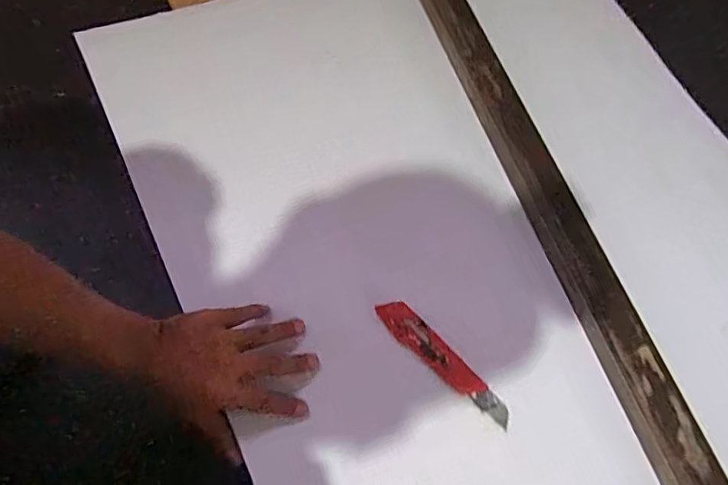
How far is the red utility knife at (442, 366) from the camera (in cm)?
58.8
